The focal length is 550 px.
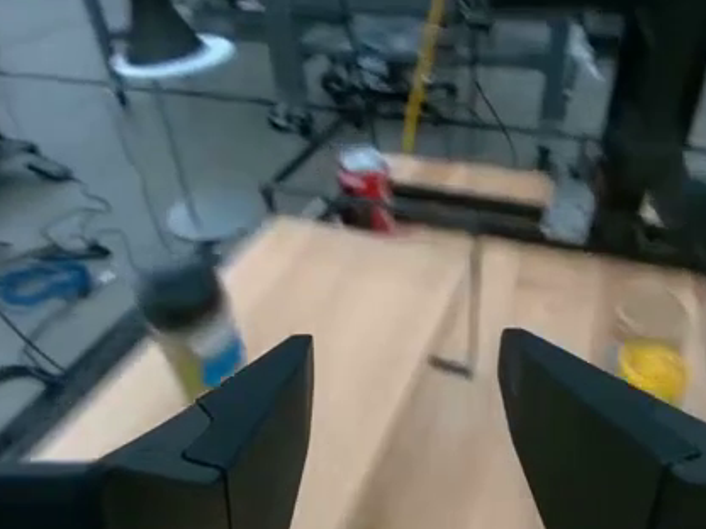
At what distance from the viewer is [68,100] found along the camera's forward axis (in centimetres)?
345.6

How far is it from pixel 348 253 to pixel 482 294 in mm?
229

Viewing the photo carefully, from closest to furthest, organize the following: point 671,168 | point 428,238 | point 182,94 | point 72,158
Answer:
1. point 671,168
2. point 428,238
3. point 72,158
4. point 182,94

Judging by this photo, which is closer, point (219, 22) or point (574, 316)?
point (574, 316)

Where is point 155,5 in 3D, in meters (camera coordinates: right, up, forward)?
(-0.620, 0.813, 1.728)

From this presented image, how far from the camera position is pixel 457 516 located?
1.421ft

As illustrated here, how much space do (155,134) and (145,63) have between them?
125.9 cm

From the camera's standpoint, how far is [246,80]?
3.474 metres

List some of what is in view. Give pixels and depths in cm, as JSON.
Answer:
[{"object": "blue label", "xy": [219, 358], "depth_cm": 31.3}, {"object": "red soda can", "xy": [360, 189], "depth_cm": 65.3}]

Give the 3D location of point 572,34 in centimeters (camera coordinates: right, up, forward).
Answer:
(84.7, 88.6, 209.7)

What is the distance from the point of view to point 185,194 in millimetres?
2189

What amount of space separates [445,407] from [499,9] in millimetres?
757

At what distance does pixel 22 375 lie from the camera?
1.641m

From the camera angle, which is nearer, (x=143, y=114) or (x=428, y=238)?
(x=428, y=238)

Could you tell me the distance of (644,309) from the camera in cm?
44.4

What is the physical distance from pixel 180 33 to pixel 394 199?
1360mm

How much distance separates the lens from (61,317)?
1.845m

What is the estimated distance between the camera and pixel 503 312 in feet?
1.996
